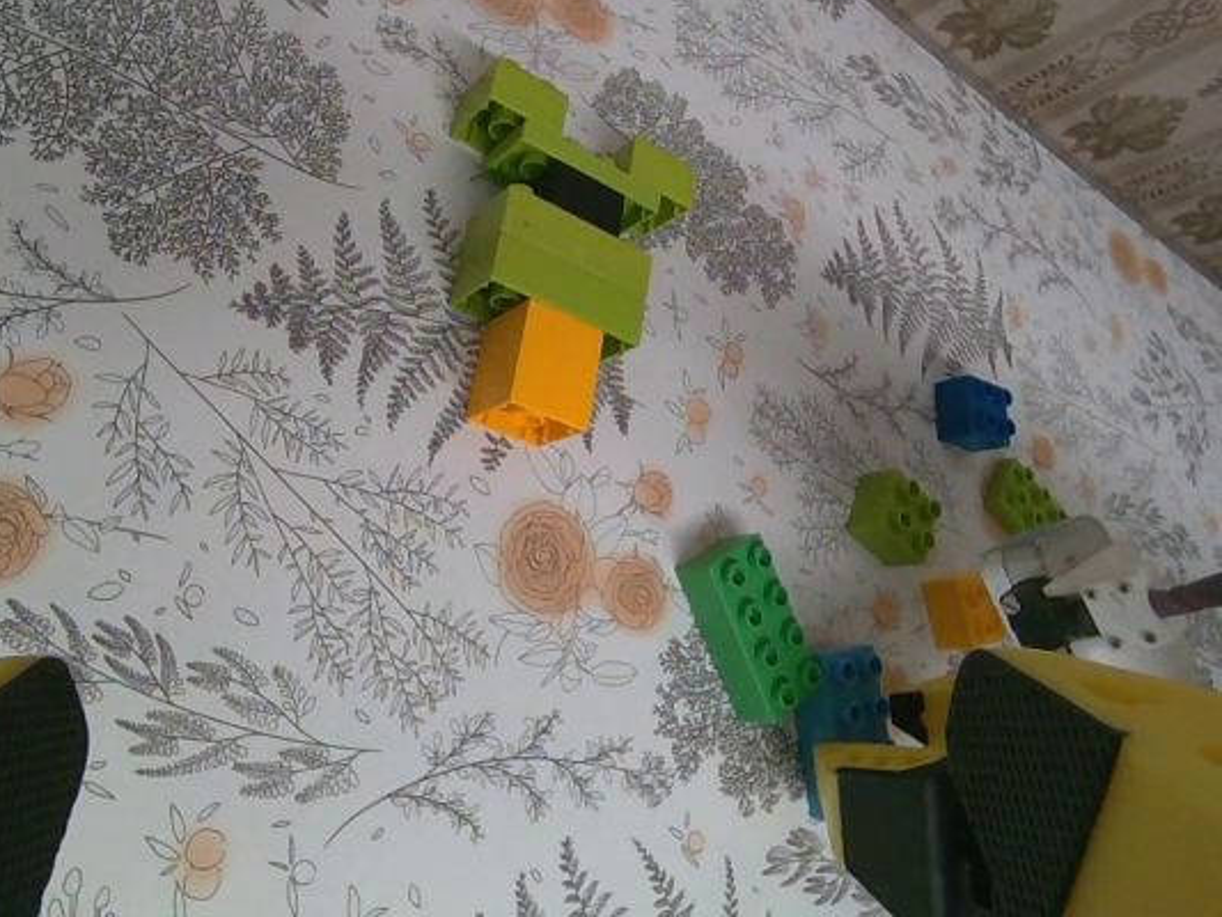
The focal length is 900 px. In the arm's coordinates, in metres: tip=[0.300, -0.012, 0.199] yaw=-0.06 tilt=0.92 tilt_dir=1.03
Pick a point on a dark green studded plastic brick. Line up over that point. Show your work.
Dark green studded plastic brick: at (1016, 498)
Where the gripper would land: (161, 683)
Error right in the picture ≈ 0.406 m
Error up in the picture ≈ 0.081 m
Picture right, in the arm's axes = (cos(yaw), sin(yaw)) = (cos(-0.06), sin(-0.06)) = (0.998, -0.060)
Picture up, in the arm's axes = (-sin(yaw), cos(yaw)) = (0.060, 0.998)
Move = error right × picture right + error up × picture up = 0.406 × (0.998, -0.060) + 0.081 × (0.060, 0.998) = (0.410, 0.056) m
Target = tip + move = (0.300, -0.012) + (0.410, 0.056) = (0.710, 0.044) m
Distance to move = √(0.410² + 0.056²) = 0.414 m
Lined up already (within 0.02 m)? 0.414 ≥ 0.02, so no
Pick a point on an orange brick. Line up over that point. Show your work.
Orange brick: at (530, 395)
Where the gripper would land: (161, 683)
Error right in the picture ≈ 0.101 m
Error up in the picture ≈ 0.088 m
Picture right, in the arm's axes = (cos(yaw), sin(yaw)) = (cos(-0.06), sin(-0.06)) = (0.998, -0.060)
Picture up, in the arm's axes = (-sin(yaw), cos(yaw)) = (0.060, 0.998)
Move = error right × picture right + error up × picture up = 0.101 × (0.998, -0.060) + 0.088 × (0.060, 0.998) = (0.106, 0.082) m
Target = tip + move = (0.300, -0.012) + (0.106, 0.082) = (0.406, 0.070) m
Distance to move = √(0.106² + 0.082²) = 0.134 m
Lined up already (within 0.02 m)? 0.134 ≥ 0.02, so no
